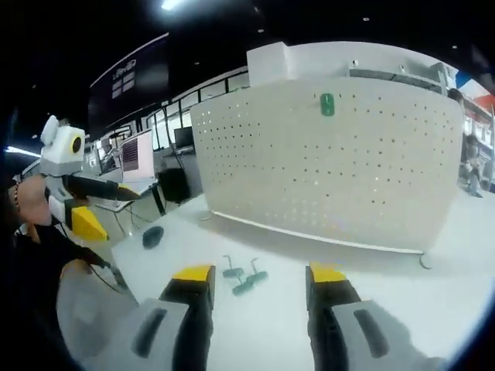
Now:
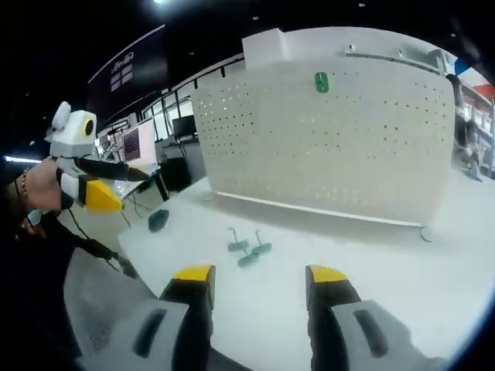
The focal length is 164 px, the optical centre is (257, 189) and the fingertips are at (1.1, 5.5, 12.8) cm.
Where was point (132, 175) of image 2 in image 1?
[122, 195]
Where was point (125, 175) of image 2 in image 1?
[115, 195]
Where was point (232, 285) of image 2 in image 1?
[228, 310]
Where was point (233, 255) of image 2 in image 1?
[227, 282]
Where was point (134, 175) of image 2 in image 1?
[124, 194]
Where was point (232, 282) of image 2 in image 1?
[227, 307]
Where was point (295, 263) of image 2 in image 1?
[292, 287]
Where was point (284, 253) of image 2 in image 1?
[280, 279]
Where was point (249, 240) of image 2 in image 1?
[244, 268]
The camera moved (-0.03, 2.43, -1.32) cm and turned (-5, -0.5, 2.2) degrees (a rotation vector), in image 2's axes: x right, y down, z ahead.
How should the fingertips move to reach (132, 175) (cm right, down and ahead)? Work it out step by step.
Same point in image 1: (122, 195)
Lens distortion: too large to triangulate
Estimated depth: about 21.4 cm
Right of the camera: about -20.9 cm
Down from the camera: about -2.3 cm
Offset = (right, down, depth) - fingertips = (-20.9, -2.3, 21.4) - (1.1, 5.5, 12.8) = (-22.0, -7.8, 8.6) cm
Would the fingertips close on that exact spot? no
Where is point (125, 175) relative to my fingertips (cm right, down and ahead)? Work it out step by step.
Same point in image 1: (115, 195)
Lens distortion: too large to triangulate
Estimated depth: about 20.4 cm
Right of the camera: about -21.7 cm
Down from the camera: about -2.3 cm
Offset = (right, down, depth) - fingertips = (-21.7, -2.3, 20.4) - (1.1, 5.5, 12.8) = (-22.8, -7.8, 7.6) cm
Would the fingertips close on that exact spot? no
